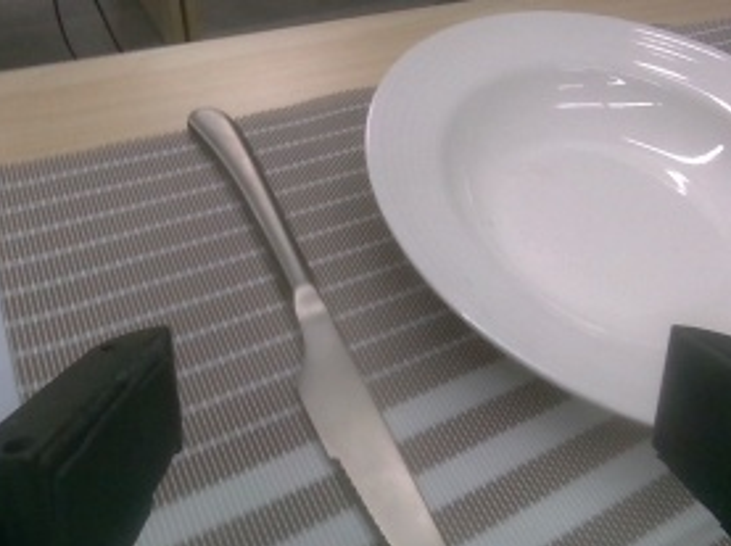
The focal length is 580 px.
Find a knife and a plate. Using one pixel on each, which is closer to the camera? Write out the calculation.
Knife: pixel (331, 383), depth ≈ 18.3 cm
Plate: pixel (618, 199), depth ≈ 24.3 cm
Depths: 18.3 < 24.3
Answer: knife
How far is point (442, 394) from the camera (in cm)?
18.7
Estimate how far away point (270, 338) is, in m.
0.191
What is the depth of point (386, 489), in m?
0.166
